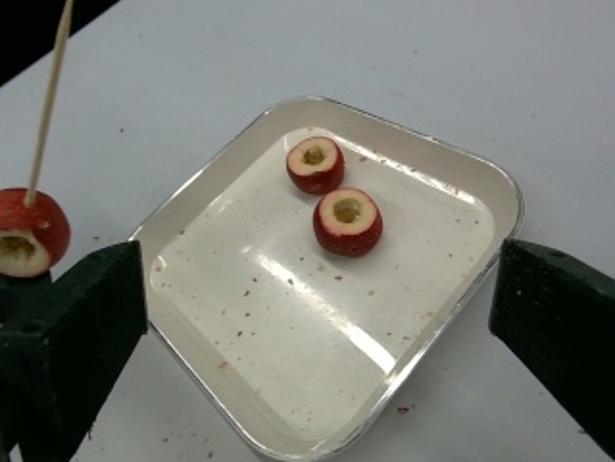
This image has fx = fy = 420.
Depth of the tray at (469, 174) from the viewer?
194 millimeters
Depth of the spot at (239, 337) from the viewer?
186 millimeters
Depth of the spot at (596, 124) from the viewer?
207 millimeters
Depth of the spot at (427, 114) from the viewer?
237 millimeters
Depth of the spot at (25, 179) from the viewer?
305 millimeters
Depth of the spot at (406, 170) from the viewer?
216 millimeters
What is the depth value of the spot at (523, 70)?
238 millimeters
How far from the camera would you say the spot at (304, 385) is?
168 millimeters
